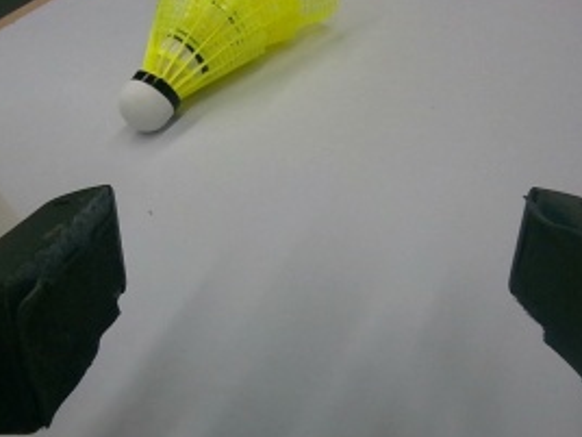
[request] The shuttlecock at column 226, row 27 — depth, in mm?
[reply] Around 241 mm.
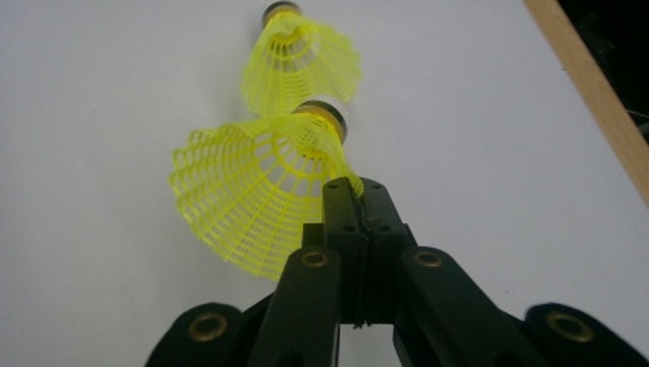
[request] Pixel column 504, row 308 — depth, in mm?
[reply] Around 205 mm.
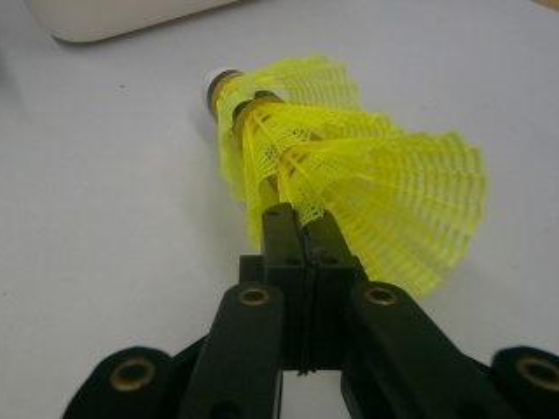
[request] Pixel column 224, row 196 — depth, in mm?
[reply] Around 172 mm.
